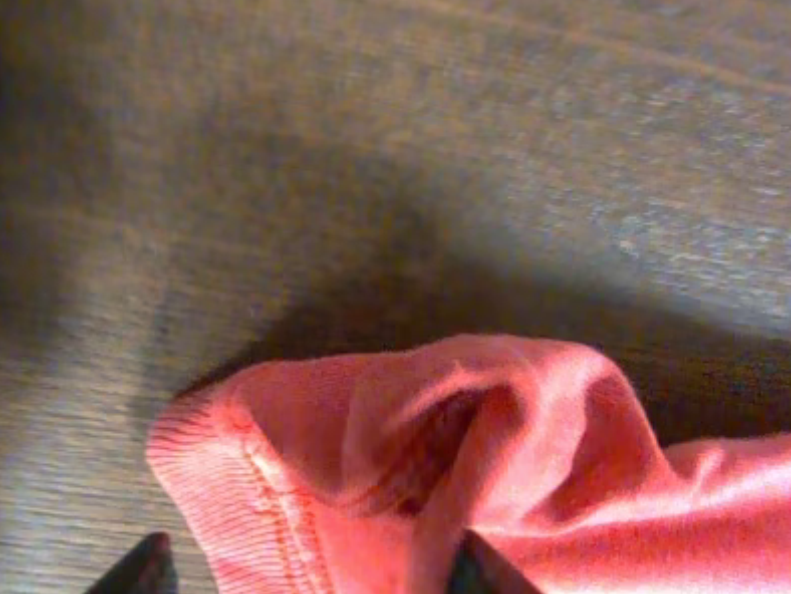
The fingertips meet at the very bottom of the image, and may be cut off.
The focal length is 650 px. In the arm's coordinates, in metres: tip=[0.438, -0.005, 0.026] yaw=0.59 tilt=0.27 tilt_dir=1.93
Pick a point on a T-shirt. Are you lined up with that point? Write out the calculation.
T-shirt: pixel (516, 496)
Going straight down, the gripper lands at: (304, 506)
Error right in the image ≈ 0.034 m
Error up in the image ≈ 0.005 m
Image right, in the arm's axes = (cos(yaw), sin(yaw)) = (cos(0.59), sin(0.59)) = (0.831, 0.556)
Image up, in the arm's axes = (-sin(yaw), cos(yaw)) = (-0.556, 0.831)
Move = error right * image right + error up * image up = 0.034 * (0.831, 0.556) + 0.005 * (-0.556, 0.831) = (0.025, 0.023) m
Goal = tip + move = (0.438, -0.005) + (0.025, 0.023) = (0.463, 0.018) m
Length of the move = sqrt(0.025^2 + 0.023^2) = 0.034 m
Lined up (within 0.02 m)? 0.034 >= 0.02, so no
